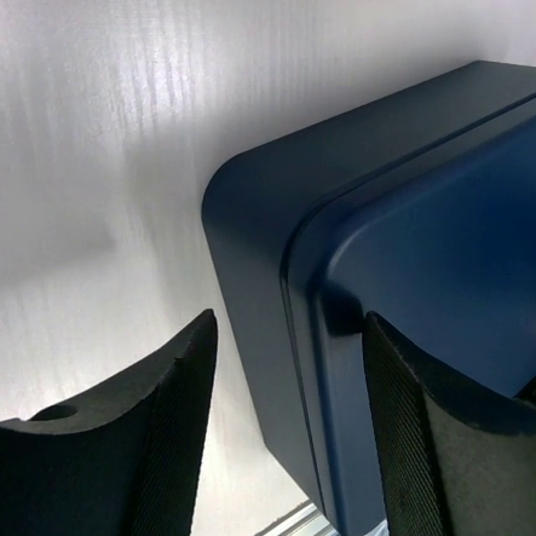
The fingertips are 51 mm off the table.
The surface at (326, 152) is 25 mm above the table.
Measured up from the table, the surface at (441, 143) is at 50 mm.
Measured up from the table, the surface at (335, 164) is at 35 mm.
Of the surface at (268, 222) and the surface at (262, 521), the surface at (262, 521) is lower.
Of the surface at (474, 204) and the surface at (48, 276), the surface at (474, 204) is higher.
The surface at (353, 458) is 65 mm above the table.
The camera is 149 mm above the table.
